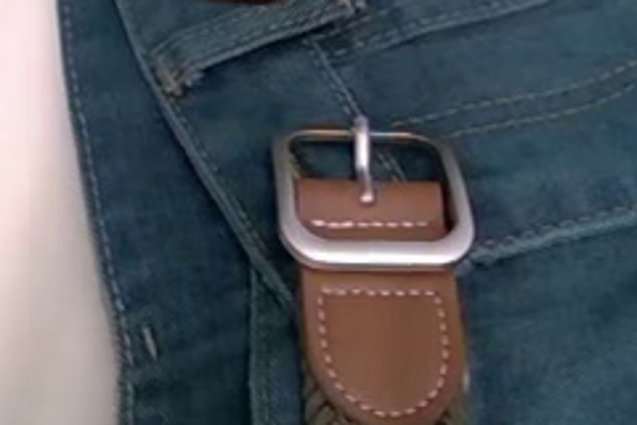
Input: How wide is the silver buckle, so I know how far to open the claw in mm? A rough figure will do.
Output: It measures about 39 millimeters.
